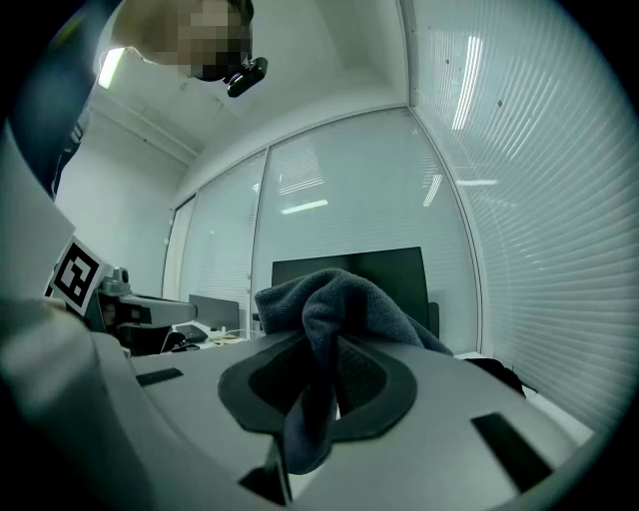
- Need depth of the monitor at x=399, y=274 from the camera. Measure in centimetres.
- 48.6 cm.
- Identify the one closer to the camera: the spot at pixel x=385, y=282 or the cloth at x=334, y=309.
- Looks like the cloth at x=334, y=309.
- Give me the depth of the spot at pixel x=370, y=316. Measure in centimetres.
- Estimated at 8.3 cm.
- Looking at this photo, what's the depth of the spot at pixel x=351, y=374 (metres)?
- I'd say 0.069 m.
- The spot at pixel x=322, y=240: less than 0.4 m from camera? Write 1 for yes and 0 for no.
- 0
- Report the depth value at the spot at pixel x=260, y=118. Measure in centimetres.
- Looks like 151.7 cm.
